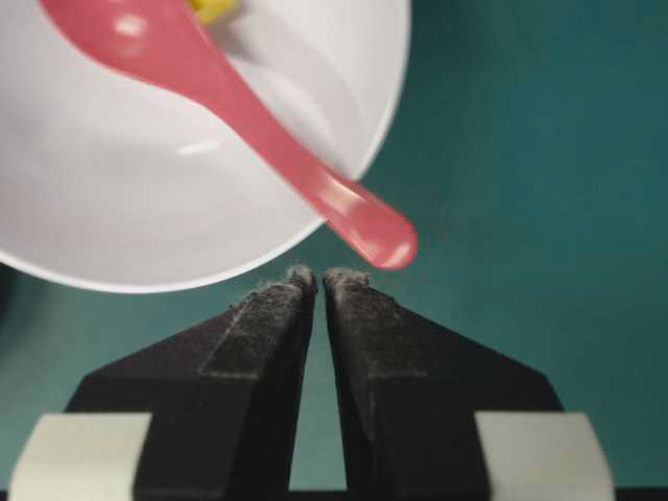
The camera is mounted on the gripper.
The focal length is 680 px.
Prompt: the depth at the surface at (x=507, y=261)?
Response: Looking through the camera, the surface at (x=507, y=261) is about 29.0 cm away.

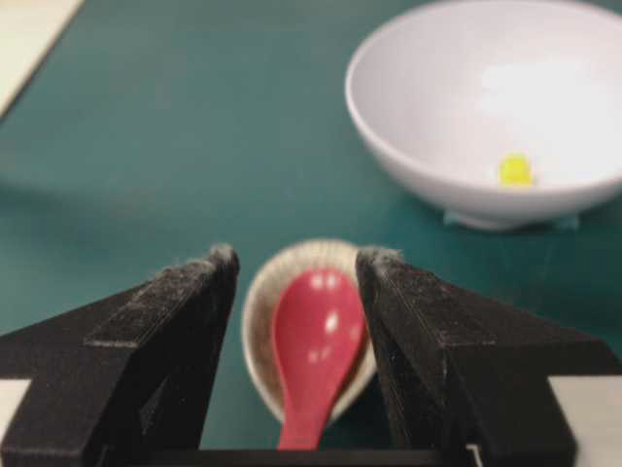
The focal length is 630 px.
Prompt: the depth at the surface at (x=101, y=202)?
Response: Looking through the camera, the surface at (x=101, y=202) is about 37.5 cm away.

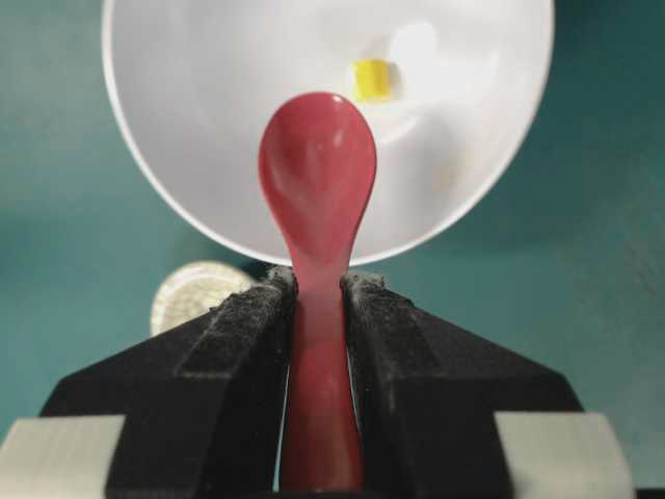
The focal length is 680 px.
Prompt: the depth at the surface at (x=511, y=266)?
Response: Looking through the camera, the surface at (x=511, y=266) is about 28.8 cm away.

